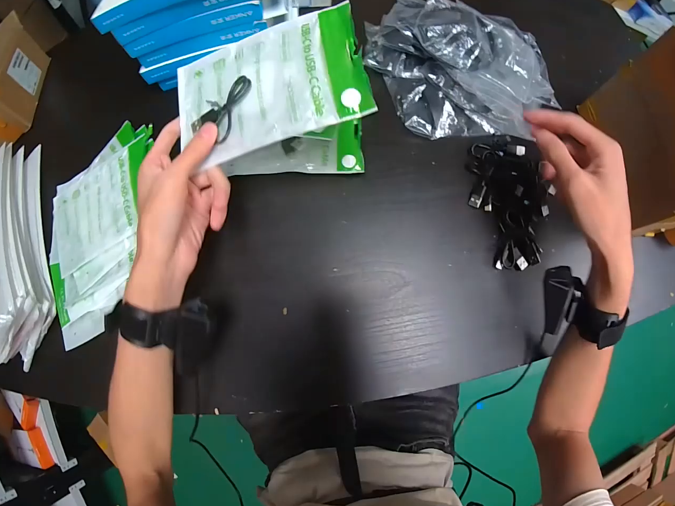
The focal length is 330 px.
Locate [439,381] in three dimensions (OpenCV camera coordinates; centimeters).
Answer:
(10.7, 14.1, 32.4)

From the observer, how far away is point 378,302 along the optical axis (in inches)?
13.25

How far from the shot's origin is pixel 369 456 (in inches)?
14.96

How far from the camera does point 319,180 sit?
0.36m

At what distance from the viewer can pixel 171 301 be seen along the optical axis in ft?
0.81

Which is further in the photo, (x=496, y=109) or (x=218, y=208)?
(x=496, y=109)

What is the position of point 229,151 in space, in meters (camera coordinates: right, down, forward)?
(-0.092, -0.083, 0.254)

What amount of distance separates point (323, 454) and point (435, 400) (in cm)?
19.3

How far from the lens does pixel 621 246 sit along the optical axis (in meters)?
0.19

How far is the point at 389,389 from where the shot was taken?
12.93 inches

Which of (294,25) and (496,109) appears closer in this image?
(294,25)

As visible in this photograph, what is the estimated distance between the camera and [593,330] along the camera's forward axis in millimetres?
218

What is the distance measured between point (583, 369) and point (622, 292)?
3.74 inches

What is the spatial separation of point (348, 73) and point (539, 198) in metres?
0.28

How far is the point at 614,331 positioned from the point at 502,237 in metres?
0.17

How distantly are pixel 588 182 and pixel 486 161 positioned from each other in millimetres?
176

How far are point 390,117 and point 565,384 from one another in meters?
0.37

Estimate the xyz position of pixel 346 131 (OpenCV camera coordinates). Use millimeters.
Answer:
(7, -139, 359)

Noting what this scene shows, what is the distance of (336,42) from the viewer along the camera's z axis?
0.23 metres

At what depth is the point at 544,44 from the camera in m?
1.83
